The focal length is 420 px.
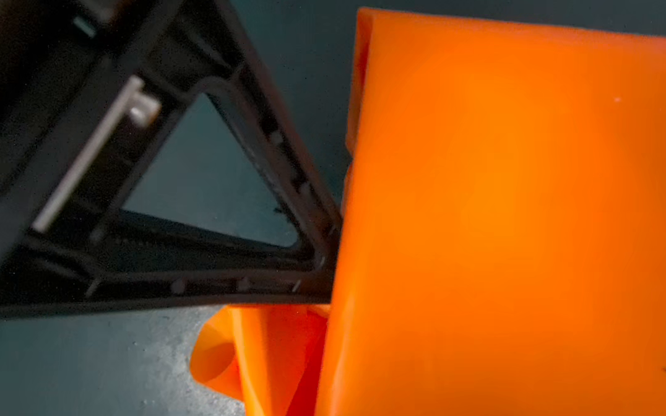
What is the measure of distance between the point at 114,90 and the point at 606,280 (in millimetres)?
103

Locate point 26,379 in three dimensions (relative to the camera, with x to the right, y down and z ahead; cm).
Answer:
(-14.3, 7.7, 20.9)

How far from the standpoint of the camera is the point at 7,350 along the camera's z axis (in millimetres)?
215

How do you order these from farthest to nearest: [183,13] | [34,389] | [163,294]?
[34,389]
[163,294]
[183,13]

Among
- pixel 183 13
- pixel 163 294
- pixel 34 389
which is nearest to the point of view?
pixel 183 13

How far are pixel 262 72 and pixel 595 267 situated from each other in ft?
0.270

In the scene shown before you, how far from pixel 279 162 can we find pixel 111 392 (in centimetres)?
16.1

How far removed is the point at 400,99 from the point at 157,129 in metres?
0.054

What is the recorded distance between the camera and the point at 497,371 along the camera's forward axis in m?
0.086

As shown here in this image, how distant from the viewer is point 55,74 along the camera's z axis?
0.068 meters

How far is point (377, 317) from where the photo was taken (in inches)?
3.60

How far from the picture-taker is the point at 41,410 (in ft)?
0.671

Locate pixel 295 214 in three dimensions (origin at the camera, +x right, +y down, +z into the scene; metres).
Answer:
(-0.008, 0.002, 0.104)

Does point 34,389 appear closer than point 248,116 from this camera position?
No

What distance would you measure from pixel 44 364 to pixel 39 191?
0.182 meters

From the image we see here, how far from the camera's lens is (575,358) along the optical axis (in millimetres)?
84

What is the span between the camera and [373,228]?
9.6 cm

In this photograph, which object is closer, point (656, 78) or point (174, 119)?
point (174, 119)

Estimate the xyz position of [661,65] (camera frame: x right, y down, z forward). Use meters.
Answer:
(0.083, -0.033, 0.099)

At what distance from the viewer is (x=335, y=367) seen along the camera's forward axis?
0.090m

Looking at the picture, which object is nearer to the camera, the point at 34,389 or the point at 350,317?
the point at 350,317

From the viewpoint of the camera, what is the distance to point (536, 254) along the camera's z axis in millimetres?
92

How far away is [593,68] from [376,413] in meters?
0.094
